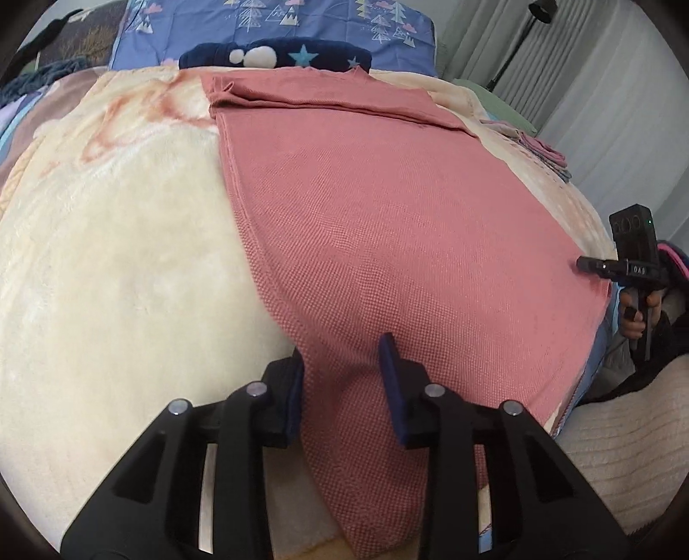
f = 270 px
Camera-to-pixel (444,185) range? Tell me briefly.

Measured from the camera, pixel (444,185) is 22.2 centimetres away.

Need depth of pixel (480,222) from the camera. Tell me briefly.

The range from the camera to pixel (480,222) is 20.3 centimetres.

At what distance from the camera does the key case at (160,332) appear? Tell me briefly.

I don't see any key case in this image.

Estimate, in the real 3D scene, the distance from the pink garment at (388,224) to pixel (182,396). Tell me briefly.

Measured point to point, the pink garment at (388,224) and pixel (182,396) are 14.8 centimetres apart.

